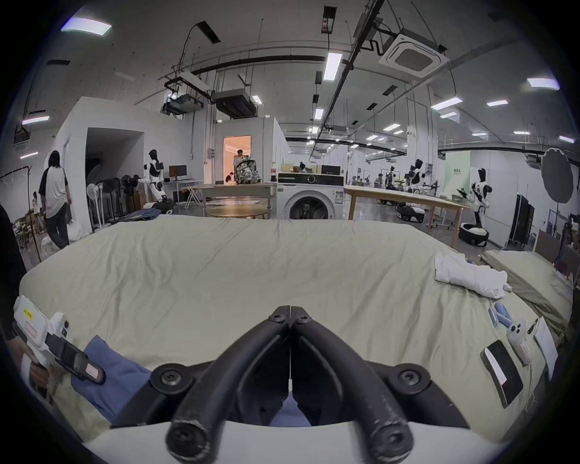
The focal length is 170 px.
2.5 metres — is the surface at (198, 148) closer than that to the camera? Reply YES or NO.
NO.
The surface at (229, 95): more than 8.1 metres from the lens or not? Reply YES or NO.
NO.
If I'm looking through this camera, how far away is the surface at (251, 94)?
6.27 metres.
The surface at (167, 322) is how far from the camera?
0.25 metres.
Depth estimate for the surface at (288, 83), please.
5.64 metres.
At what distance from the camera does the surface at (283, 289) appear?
0.39 metres.
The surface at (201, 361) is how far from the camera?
0.20 metres.
